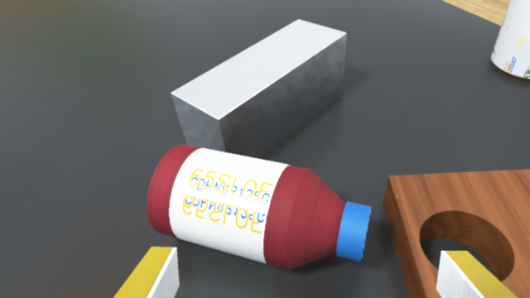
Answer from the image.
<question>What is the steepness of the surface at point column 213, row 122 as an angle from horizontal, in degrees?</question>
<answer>90°</answer>
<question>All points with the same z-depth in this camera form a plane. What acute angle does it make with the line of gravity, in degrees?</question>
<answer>42°</answer>
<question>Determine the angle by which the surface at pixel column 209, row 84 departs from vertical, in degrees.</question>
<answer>90°</answer>
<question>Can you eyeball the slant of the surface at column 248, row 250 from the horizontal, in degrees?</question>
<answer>89°</answer>
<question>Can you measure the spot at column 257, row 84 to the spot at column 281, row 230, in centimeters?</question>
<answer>11.3 centimetres</answer>
